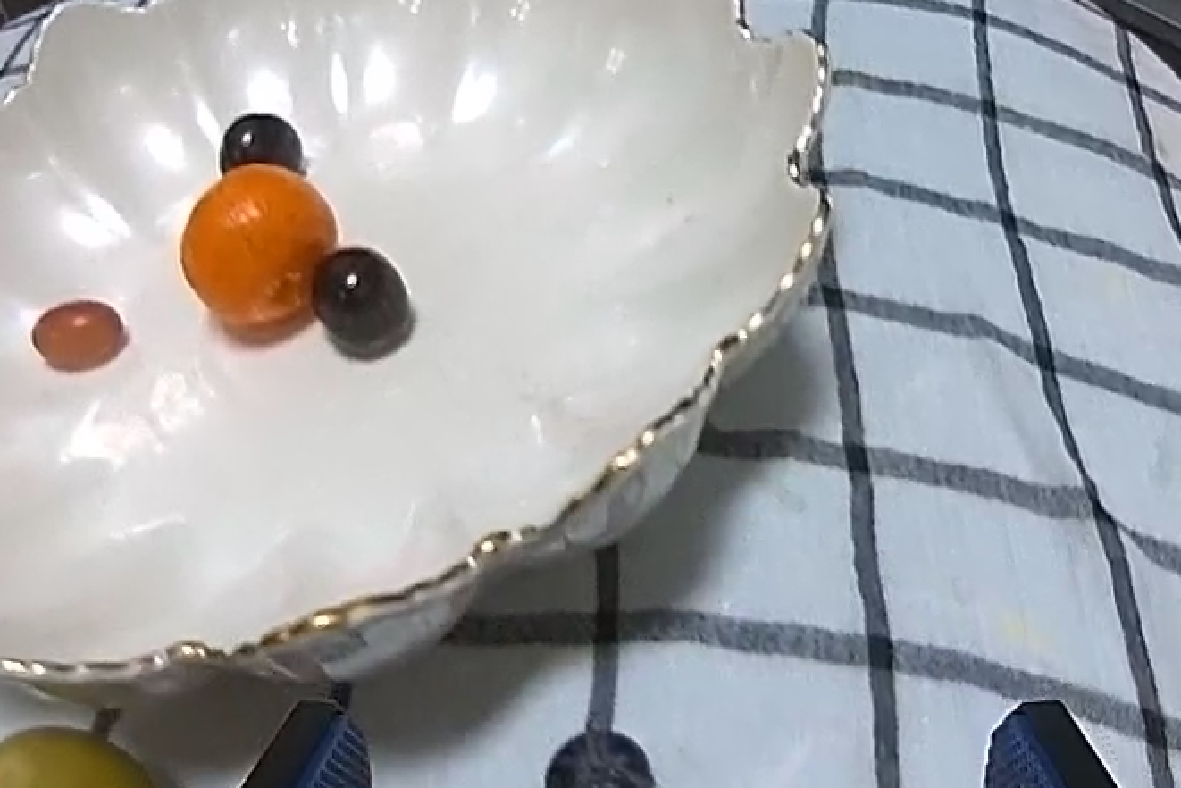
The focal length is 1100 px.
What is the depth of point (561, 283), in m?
0.302
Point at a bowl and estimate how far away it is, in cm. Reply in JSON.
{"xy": [547, 117], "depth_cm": 33.5}
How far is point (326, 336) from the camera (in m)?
0.295
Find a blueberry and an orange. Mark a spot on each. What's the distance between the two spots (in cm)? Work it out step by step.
Blueberry: at (358, 293), depth ≈ 27.7 cm
Orange: at (259, 229), depth ≈ 27.2 cm
Offset across the image ≈ 3.2 cm
Depth offset = 27.7 − 27.2 = 0.5 cm
Distance = √(offset across the image² + depth offset²) = √(3.2² + 0.5²) = 3.2 cm
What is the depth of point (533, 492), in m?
0.252
